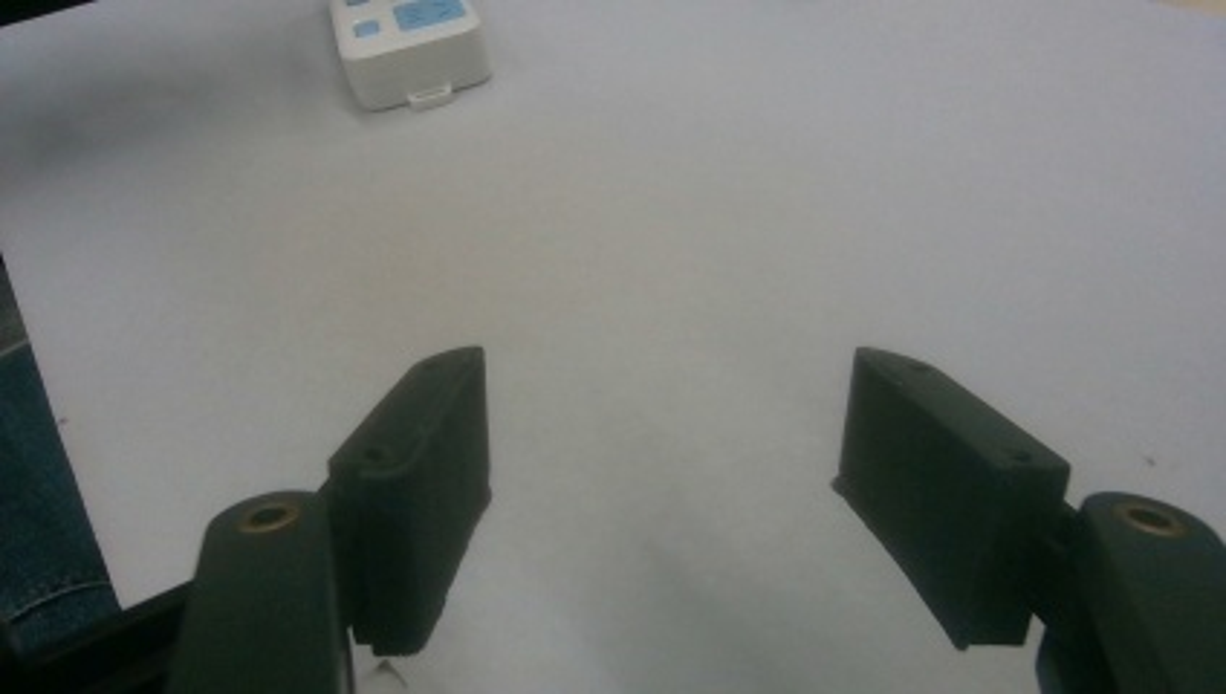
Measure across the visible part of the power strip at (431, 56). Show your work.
True span ≈ 7.1 cm
Opposite edges: (339, 56), (487, 56)
Span in pixels = 487 - 339 = 148 px
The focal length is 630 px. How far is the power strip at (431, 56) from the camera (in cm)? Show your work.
Distance = focal length * true span / span in pixels = 630 * 7.1 / 148 = 30.2 cm
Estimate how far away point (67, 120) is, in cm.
34.6
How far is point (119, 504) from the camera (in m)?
0.199
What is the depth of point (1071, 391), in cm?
19.9
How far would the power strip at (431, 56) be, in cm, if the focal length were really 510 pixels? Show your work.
Distance = focal length * true span / span in pixels = 510 * 7.1 / 148 = 24.5 cm
